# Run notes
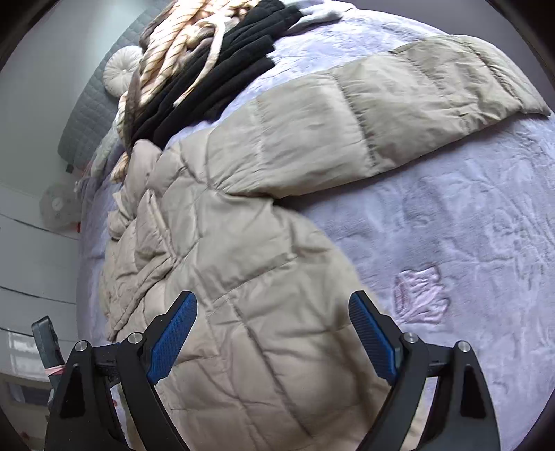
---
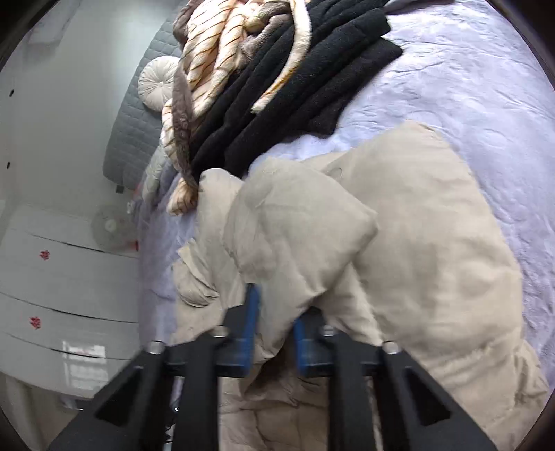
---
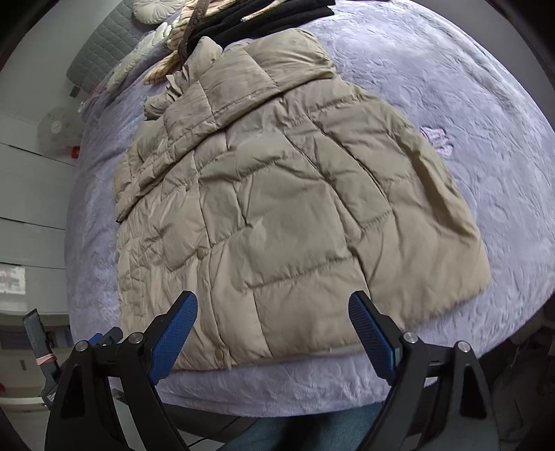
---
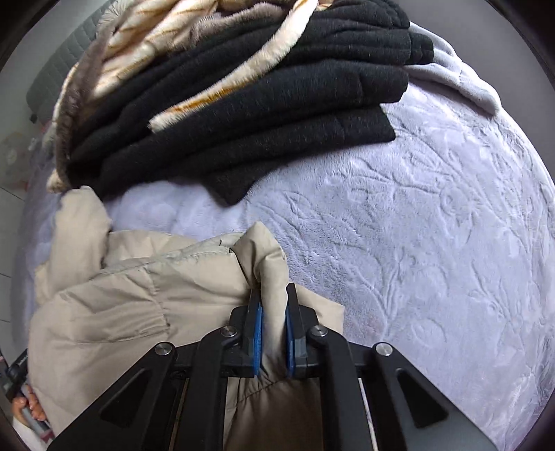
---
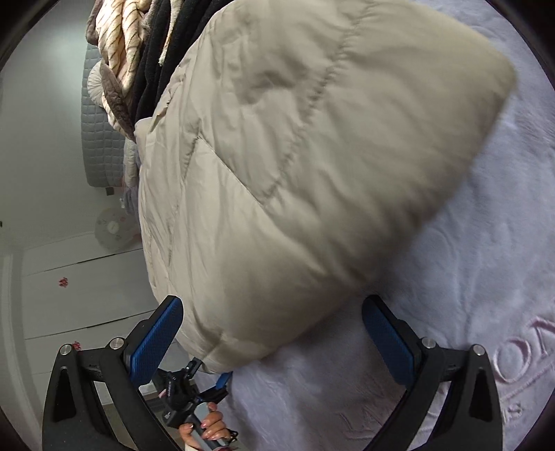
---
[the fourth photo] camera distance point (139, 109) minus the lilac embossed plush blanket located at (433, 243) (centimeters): 3.1
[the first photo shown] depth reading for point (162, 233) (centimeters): 24.7
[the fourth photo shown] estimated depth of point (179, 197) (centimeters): 17.9
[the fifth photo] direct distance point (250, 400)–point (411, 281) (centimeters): 34.9
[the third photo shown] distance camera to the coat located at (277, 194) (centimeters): 20.3
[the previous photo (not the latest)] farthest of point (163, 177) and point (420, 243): point (163, 177)
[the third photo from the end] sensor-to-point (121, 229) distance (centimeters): 35.7
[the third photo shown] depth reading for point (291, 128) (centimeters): 21.6
